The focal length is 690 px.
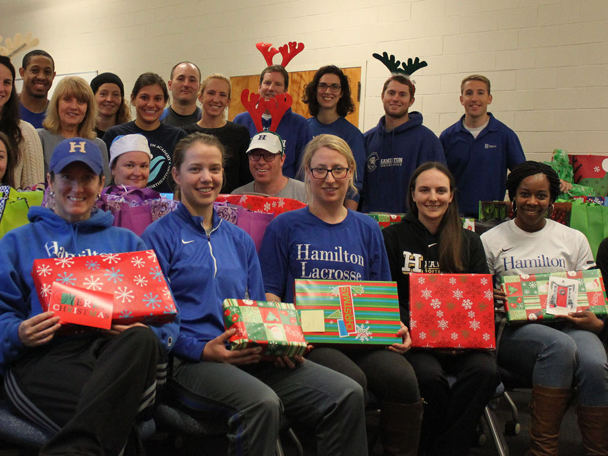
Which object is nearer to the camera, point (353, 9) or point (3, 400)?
point (3, 400)

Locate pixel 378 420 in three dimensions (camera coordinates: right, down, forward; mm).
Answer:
(393, 1029, 3734)

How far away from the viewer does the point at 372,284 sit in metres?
2.63

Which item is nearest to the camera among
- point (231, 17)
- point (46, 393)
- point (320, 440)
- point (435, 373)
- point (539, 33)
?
point (46, 393)

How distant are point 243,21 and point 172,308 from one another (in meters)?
5.27

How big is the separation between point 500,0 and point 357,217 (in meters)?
3.29

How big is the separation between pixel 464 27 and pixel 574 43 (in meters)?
0.83

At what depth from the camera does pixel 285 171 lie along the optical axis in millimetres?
4220

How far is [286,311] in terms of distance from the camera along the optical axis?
2292mm

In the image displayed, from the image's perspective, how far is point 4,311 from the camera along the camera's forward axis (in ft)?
6.48

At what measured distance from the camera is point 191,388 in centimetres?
217

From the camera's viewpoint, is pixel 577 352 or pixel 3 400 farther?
pixel 577 352

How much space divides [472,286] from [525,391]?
251 centimetres

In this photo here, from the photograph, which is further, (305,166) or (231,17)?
(231,17)

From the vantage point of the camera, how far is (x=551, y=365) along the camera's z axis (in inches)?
115

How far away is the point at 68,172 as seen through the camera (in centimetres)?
222

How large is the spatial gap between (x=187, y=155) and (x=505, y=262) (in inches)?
64.8

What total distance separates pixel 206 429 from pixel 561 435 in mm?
2467

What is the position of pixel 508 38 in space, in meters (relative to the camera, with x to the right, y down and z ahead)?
(1.54, -1.44, 5.40)

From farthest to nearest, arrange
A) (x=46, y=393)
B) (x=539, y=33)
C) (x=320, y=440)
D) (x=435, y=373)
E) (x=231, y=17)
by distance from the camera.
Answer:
(x=231, y=17), (x=539, y=33), (x=435, y=373), (x=320, y=440), (x=46, y=393)

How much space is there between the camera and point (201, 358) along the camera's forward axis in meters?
2.23

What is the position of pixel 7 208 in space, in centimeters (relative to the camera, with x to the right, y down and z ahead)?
(-104, -7, 234)

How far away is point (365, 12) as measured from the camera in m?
6.05
